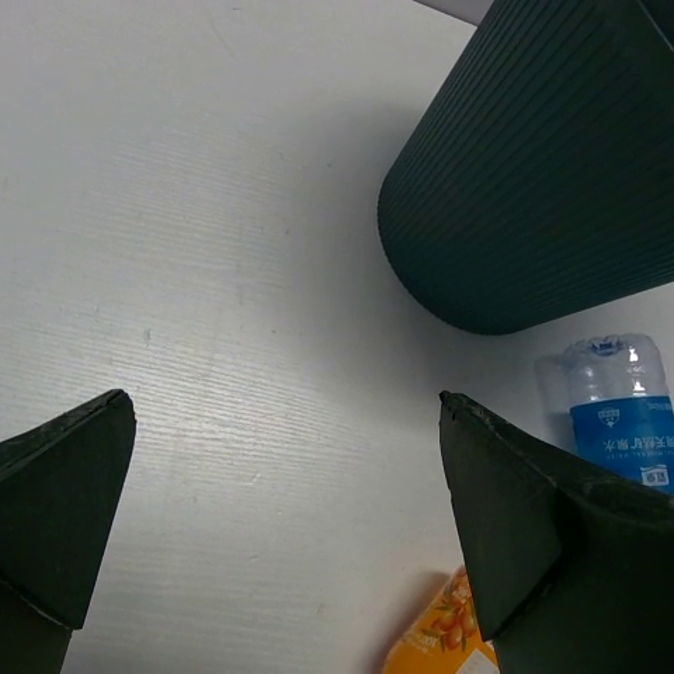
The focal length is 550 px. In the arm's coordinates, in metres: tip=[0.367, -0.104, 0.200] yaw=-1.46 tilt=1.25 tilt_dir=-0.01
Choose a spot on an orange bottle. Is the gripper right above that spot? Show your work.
Orange bottle: pixel (444, 645)
Going straight down, the gripper lands at: (188, 475)
Error right in the picture ≈ 0.128 m
Error up in the picture ≈ -0.086 m
Picture right, in the arm's axes = (cos(yaw), sin(yaw)) = (cos(-1.46), sin(-1.46)) = (0.111, -0.994)
Picture up, in the arm's axes = (-sin(yaw), cos(yaw)) = (0.994, 0.111)
Move = error right × picture right + error up × picture up = 0.128 × (0.111, -0.994) + (-0.086) × (0.994, 0.111) = (-0.071, -0.137) m
New position = tip + move = (0.367, -0.104) + (-0.071, -0.137) = (0.296, -0.241) m
Distance to move = √((-0.071)² + (-0.137)²) = 0.154 m
Lined up (within 0.02 m)? 0.154 ≥ 0.02, so no
